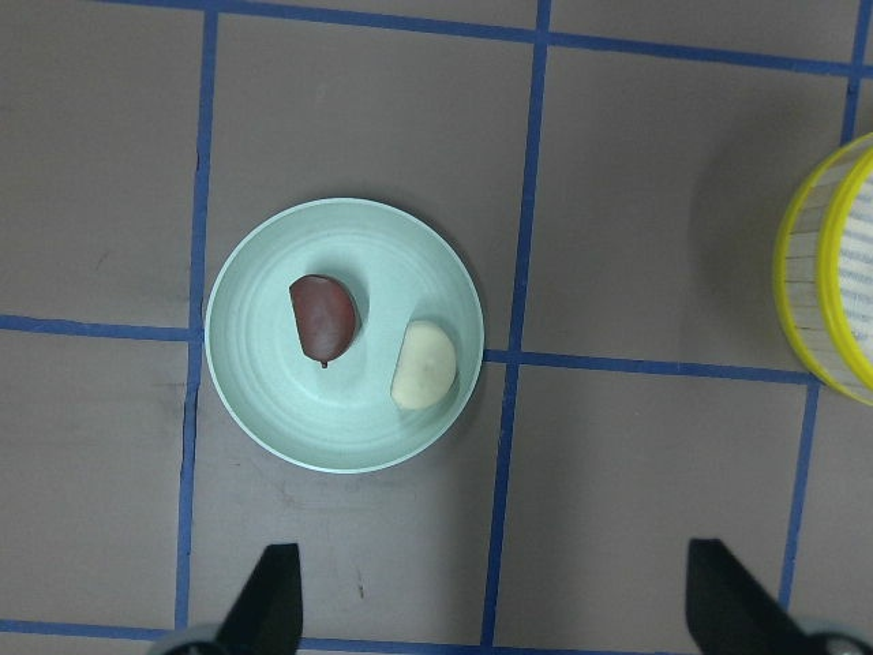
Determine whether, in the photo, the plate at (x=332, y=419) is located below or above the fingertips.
Above
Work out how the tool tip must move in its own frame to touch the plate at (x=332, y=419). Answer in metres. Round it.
0.10 to the left, 0.05 down, 0.32 forward
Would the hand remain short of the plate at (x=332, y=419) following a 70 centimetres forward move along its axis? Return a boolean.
False
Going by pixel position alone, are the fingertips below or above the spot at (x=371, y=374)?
Below
